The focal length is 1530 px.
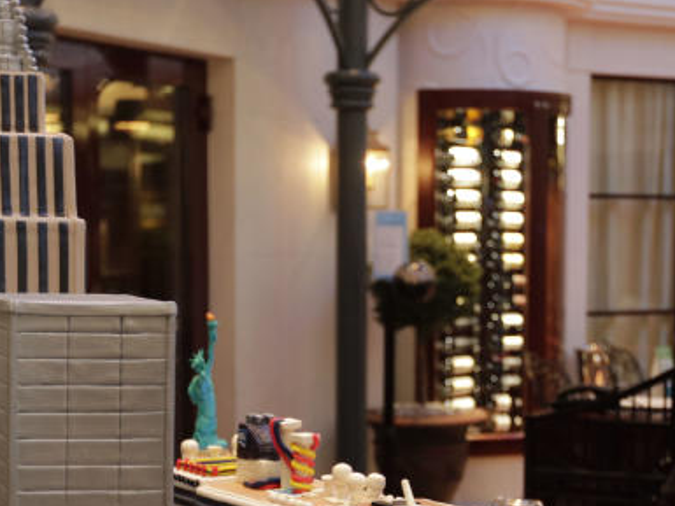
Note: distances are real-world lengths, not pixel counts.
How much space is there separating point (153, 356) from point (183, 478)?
1.14 metres

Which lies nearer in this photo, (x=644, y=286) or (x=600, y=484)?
(x=600, y=484)

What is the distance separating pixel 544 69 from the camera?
10.5 metres

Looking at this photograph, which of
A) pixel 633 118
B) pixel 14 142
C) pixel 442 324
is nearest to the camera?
pixel 14 142

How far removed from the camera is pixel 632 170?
1170 centimetres

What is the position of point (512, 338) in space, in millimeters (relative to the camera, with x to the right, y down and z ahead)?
(1205, 589, 10457)

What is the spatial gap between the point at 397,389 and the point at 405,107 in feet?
6.20

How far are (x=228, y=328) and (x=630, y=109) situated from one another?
429 centimetres

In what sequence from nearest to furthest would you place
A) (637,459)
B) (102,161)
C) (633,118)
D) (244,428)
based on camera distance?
(244,428), (637,459), (102,161), (633,118)

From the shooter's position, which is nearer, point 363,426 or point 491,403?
point 363,426

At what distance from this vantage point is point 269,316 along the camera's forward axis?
9.13 meters

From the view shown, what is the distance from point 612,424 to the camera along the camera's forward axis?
19.4 feet

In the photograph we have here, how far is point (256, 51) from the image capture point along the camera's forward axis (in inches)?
356

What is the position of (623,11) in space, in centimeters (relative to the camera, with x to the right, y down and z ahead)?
(205, -173, 1105)

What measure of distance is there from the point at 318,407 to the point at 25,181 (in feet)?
25.3

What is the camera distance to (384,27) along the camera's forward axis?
10.4 meters

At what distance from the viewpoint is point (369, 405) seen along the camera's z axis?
9887mm

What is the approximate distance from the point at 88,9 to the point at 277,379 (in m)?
2.60

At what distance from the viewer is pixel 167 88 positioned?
859cm

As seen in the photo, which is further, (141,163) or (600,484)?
(141,163)

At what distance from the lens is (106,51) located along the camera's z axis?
809 cm

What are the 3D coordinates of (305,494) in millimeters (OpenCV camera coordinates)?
(-52, 394, 2478)

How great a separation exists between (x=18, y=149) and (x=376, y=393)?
803 cm
